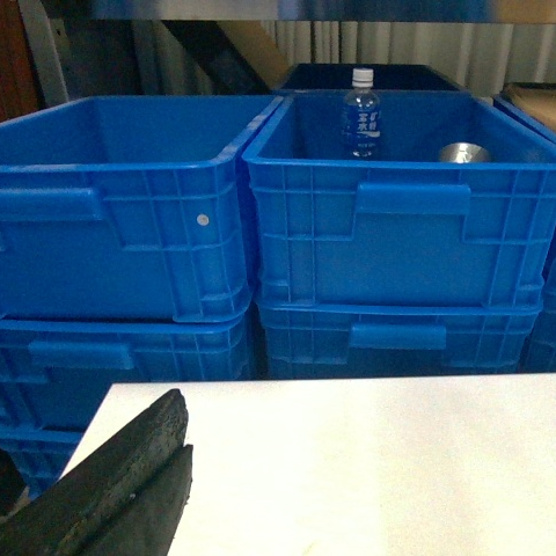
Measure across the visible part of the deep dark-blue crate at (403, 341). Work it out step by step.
Real size ≈ 28.8 cm
Edges: (267, 339), (523, 344)
Size in pixels = √((523 - 267)² + (344 - 339)²) = 256 px
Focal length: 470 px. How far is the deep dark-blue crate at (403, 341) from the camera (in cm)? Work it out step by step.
Distance = focal length × real size / size in pixels = 470 × 28.8 / 256 = 52.9 cm
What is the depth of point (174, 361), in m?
0.479
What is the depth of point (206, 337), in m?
0.466
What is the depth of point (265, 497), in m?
0.362
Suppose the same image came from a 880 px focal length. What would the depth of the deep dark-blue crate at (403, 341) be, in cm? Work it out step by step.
Distance = focal length × real size / size in pixels = 880 × 28.8 / 256 = 99.0 cm
